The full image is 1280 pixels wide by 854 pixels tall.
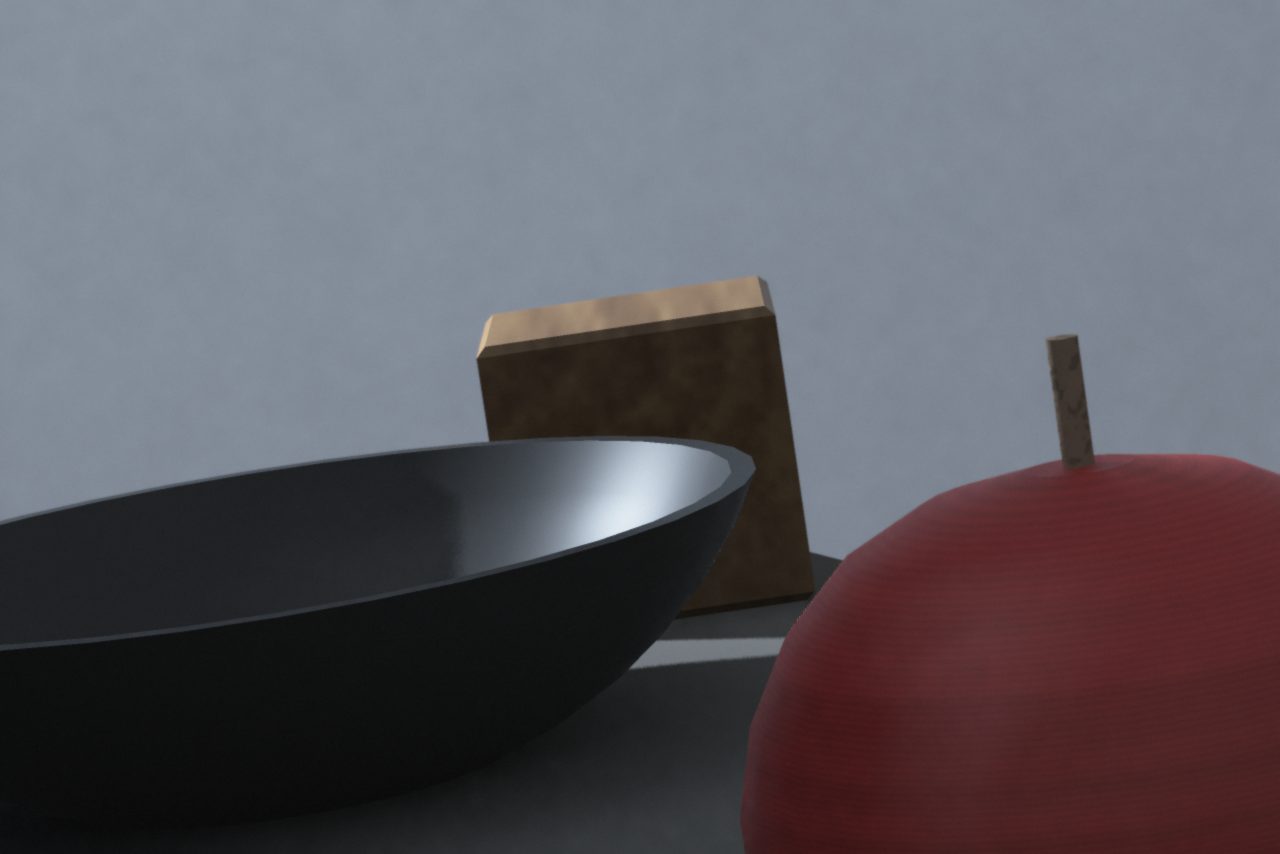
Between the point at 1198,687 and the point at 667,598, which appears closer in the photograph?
the point at 1198,687

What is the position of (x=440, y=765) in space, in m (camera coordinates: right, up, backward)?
(-0.023, -0.039, -0.547)

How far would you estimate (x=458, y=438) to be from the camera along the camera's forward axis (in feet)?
11.823

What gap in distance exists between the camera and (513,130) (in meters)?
3.569

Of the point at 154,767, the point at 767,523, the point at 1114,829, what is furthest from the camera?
the point at 767,523

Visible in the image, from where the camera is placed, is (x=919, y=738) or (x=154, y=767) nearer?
(x=919, y=738)

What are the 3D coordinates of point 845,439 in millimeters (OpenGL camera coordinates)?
(155, -9, -3596)

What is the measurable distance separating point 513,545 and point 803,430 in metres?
2.983

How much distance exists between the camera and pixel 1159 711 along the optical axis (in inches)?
13.57

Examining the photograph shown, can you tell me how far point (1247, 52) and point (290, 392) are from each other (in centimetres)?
76.3

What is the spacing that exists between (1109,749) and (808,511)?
3262mm

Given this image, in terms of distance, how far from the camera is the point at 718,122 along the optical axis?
3564mm

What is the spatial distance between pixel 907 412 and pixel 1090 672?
3.250 meters

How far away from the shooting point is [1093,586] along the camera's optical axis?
1.149 feet

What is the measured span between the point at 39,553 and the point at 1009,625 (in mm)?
289

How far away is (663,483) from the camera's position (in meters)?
0.600

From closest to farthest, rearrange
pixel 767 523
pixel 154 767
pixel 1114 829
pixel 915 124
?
1. pixel 1114 829
2. pixel 154 767
3. pixel 767 523
4. pixel 915 124

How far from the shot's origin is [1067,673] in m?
0.347

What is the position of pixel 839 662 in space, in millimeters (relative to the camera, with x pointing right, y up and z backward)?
(15, -18, -358)

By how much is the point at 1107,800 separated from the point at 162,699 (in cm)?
19.8

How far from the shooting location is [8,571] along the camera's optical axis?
24.23 inches

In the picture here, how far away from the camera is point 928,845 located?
0.348m

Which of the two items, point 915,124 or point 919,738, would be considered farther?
point 915,124
